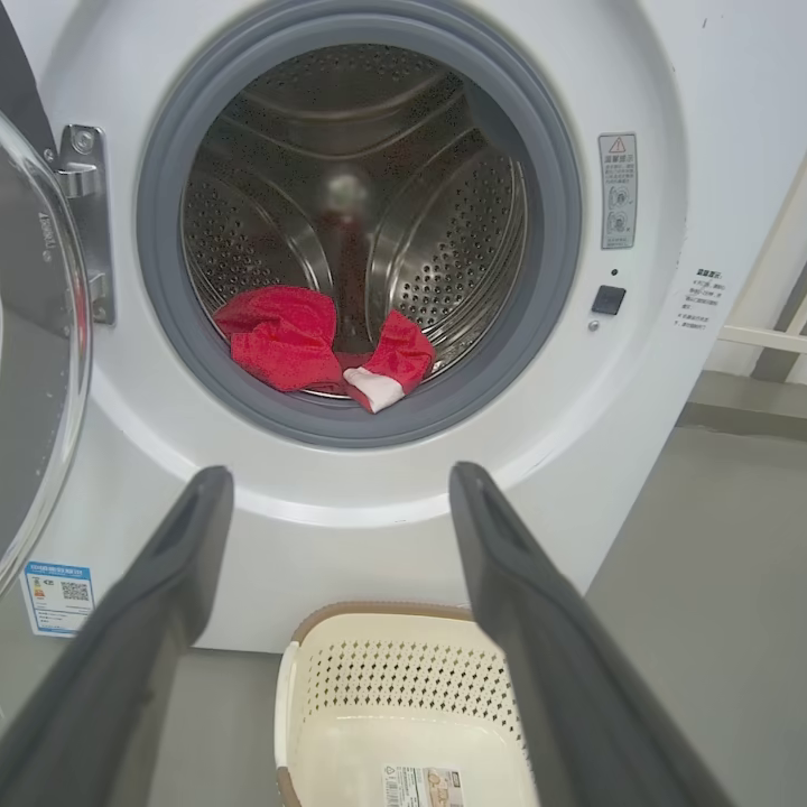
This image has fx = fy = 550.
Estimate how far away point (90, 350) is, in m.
0.277
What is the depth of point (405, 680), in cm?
60.4
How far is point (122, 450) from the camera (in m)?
0.481
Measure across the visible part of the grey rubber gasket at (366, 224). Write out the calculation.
Actual span: about 33.3 cm
Opposite edges: (137, 224), (580, 224)
Span in pixels = 580 - 137 = 443 px
